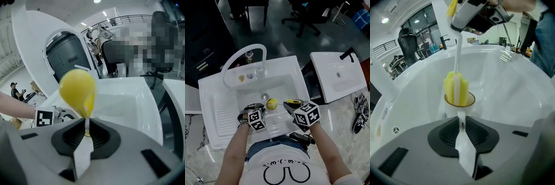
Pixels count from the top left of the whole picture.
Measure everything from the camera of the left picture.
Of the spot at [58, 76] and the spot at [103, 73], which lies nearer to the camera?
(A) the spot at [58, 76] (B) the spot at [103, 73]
(A) the spot at [58, 76]
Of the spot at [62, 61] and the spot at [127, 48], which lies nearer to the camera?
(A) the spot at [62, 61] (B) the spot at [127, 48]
(A) the spot at [62, 61]
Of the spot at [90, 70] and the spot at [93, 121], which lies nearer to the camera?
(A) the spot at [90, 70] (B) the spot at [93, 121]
(B) the spot at [93, 121]
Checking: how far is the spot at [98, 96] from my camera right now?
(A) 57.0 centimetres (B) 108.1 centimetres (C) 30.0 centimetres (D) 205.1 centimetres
(C) 30.0 centimetres
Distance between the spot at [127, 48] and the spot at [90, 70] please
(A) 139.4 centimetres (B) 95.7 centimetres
(B) 95.7 centimetres
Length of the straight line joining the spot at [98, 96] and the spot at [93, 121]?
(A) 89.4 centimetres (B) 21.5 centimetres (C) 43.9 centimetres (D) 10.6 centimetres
(B) 21.5 centimetres
